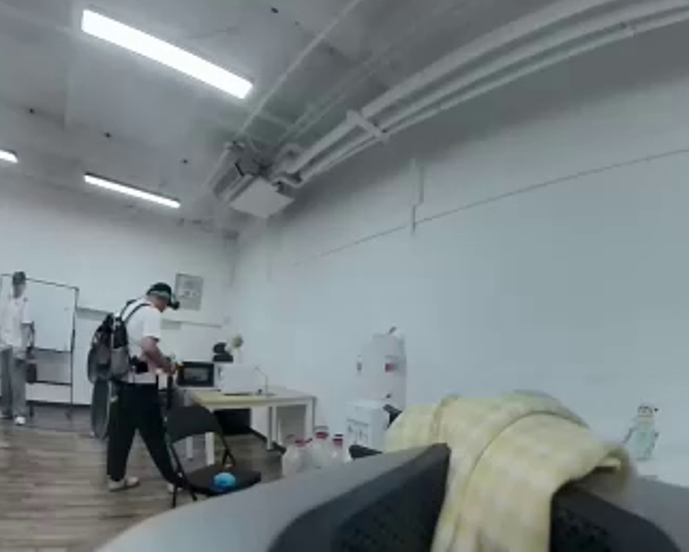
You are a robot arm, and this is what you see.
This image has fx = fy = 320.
Judging by eye, point (238, 302) is 5.4 metres from the camera.
Looking through the camera, point (531, 123) is about 1.7 metres away.
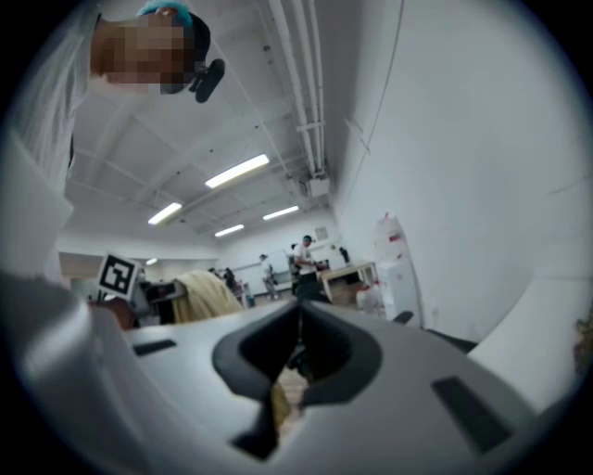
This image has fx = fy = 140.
Judging by eye, point (237, 156) is 2.7 metres from the camera.
Looking through the camera, point (392, 276) is about 1.2 metres away.
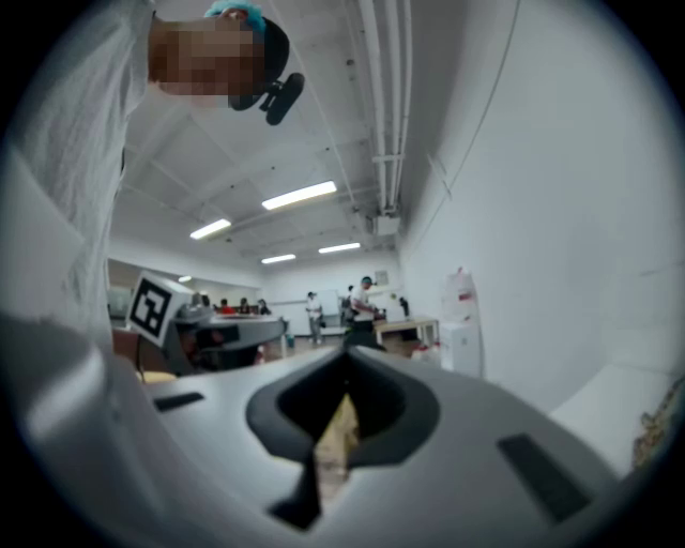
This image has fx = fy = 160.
Judging by eye, point (424, 285) is 2.9 metres from the camera.
Looking through the camera, point (489, 315) is about 1.0 metres away.
